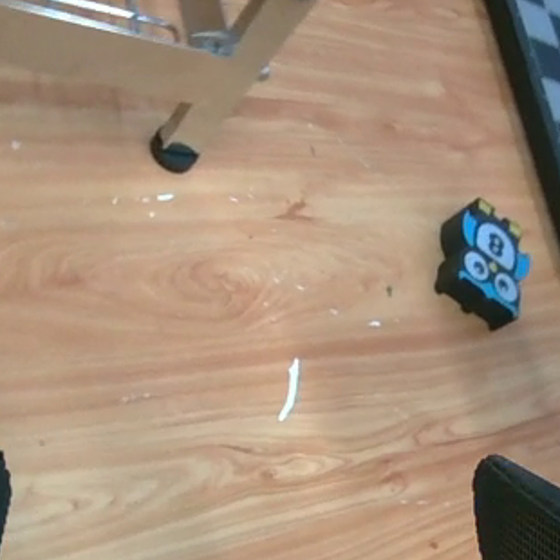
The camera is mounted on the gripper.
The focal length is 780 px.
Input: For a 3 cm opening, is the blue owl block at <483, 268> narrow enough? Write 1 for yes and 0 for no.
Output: 0
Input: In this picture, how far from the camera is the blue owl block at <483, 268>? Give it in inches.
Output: 17.2 in
